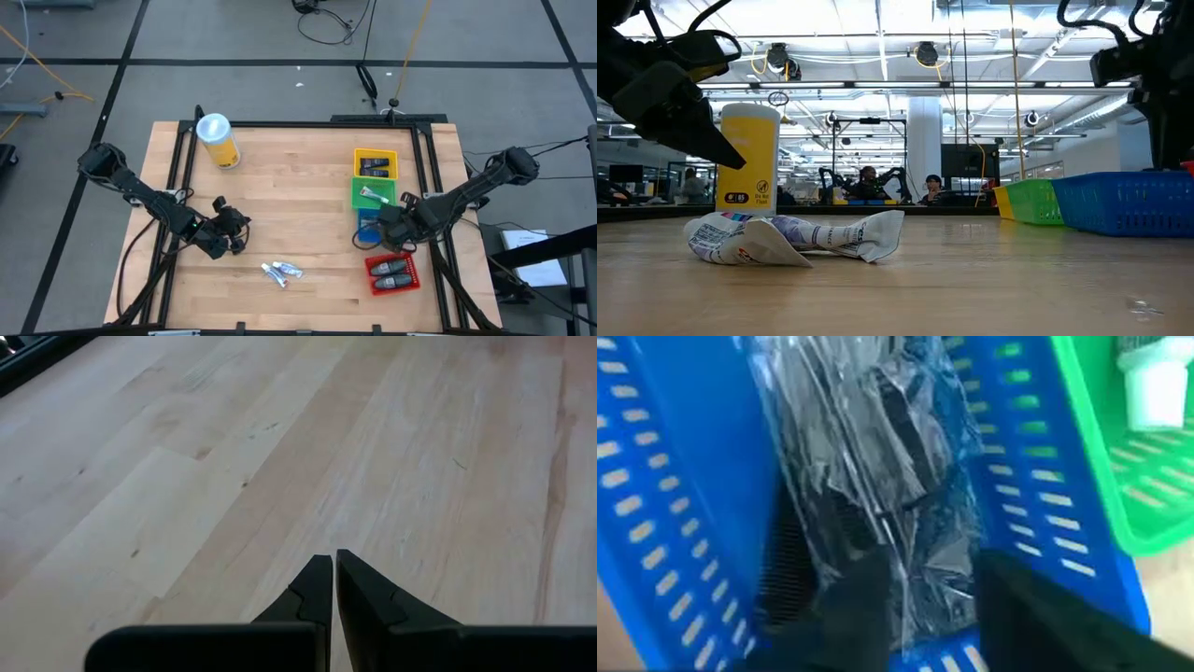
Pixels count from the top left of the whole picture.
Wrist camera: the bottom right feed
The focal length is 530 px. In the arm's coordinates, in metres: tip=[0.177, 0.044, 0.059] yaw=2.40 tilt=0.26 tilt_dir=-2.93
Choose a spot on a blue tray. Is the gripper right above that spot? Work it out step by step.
Blue tray: pixel (601, 424)
Spot straight below the gripper: (895, 525)
Gap right in the image: about -0.073 m
Gap up in the image: about 0.028 m
Image right, in the arm's axes = (cos(yaw), sin(yaw)) = (cos(2.40), sin(2.40)) = (-0.737, 0.675)
Image up, in the arm's axes = (-sin(yaw), cos(yaw)) = (-0.675, -0.737)
Move = gap right * image right + gap up * image up = -0.073 * (-0.737, 0.675) + 0.028 * (-0.675, -0.737) = (0.035, -0.070) m
New position = tip + move = (0.177, 0.044) + (0.035, -0.070) = (0.212, -0.026) m
Distance to move = sqrt(0.035^2 + (-0.070)^2) = 0.078 m
Lined up (within 0.02 m)? 0.078 >= 0.02, so no
